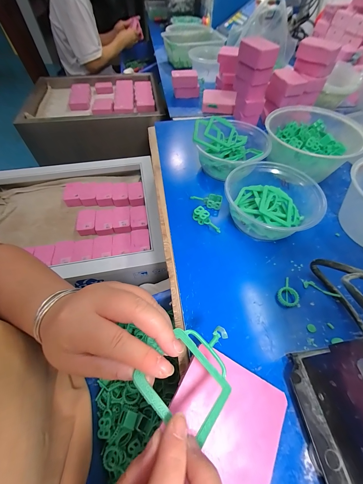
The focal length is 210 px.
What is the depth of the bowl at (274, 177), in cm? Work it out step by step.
Edge pixels: (226, 199), (326, 199)
Actual size ~ 15.5 cm
Apparent size = 326 - 226 = 100 px
Depth = focal length * actual size / apparent size = 210 * 15.5 / 100 = 32.5 cm
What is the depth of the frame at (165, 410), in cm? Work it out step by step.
Edge pixels: (199, 334), (199, 447)
Actual size ~ 8.3 cm
Apparent size = 447 - 334 = 113 px
Depth = focal length * actual size / apparent size = 210 * 8.3 / 113 = 15.4 cm
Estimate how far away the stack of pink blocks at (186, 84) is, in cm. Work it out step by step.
Edge pixels: (186, 69), (186, 98)
Actual size ~ 8.5 cm
Apparent size = 98 - 69 = 29 px
Depth = focal length * actual size / apparent size = 210 * 8.5 / 29 = 61.6 cm
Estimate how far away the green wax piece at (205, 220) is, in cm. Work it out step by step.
Edge pixels: (194, 209), (220, 232)
Actual size ~ 5.5 cm
Apparent size = sqrt((220 - 194)**2 + (232 - 209)**2) = 35 px
Depth = focal length * actual size / apparent size = 210 * 5.5 / 35 = 33.0 cm
